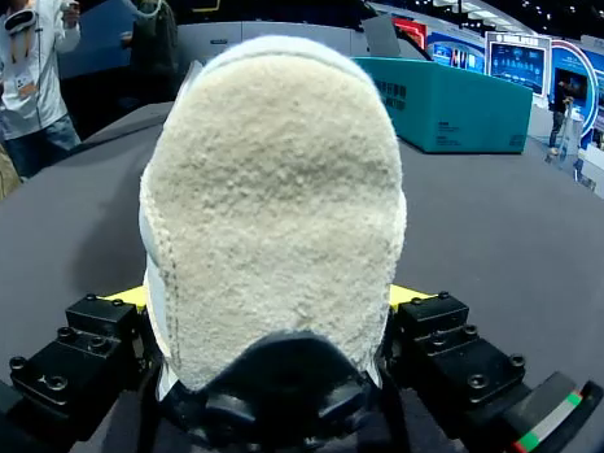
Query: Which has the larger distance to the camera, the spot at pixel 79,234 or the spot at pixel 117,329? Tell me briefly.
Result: The spot at pixel 79,234 lies farther out.
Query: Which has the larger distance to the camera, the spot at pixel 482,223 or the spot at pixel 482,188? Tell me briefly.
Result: The spot at pixel 482,188 lies farther out.
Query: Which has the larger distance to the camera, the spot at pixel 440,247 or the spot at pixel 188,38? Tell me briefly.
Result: The spot at pixel 188,38 lies farther out.
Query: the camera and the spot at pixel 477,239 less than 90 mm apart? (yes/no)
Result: No
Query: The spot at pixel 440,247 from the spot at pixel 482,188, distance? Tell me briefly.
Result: ~163 mm
